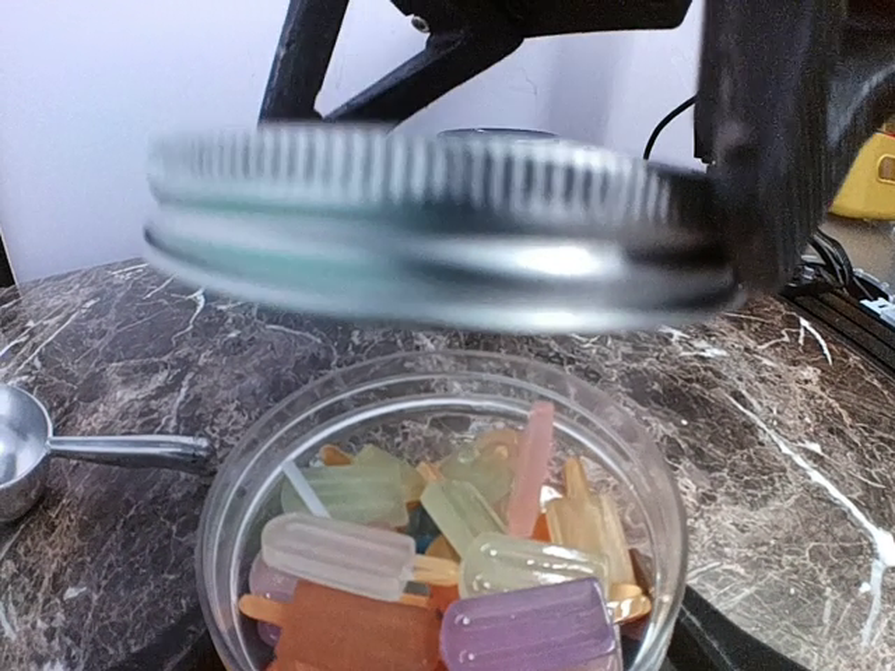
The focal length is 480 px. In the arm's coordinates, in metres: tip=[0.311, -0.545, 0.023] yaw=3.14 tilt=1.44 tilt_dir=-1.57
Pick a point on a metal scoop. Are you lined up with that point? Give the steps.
Metal scoop: pixel (30, 443)
Going straight down, the gripper lands at: (448, 591)
Gap right in the image: about -0.160 m
Gap up in the image: about 0.044 m
Image right, in the arm's axes = (cos(yaw), sin(yaw)) = (cos(3.14), sin(3.14)) = (-1.000, 0.002)
Image up, in the arm's axes = (-sin(yaw), cos(yaw)) = (-0.002, -1.000)
Move = gap right * image right + gap up * image up = -0.160 * (-1.000, 0.002) + 0.044 * (-0.002, -1.000) = (0.160, -0.044) m
Goal = tip + move = (0.311, -0.545) + (0.160, -0.044) = (0.471, -0.589) m
Length of the move = sqrt(0.160^2 + (-0.044)^2) = 0.166 m
Lined up (within 0.02 m)? 0.166 >= 0.02, so no
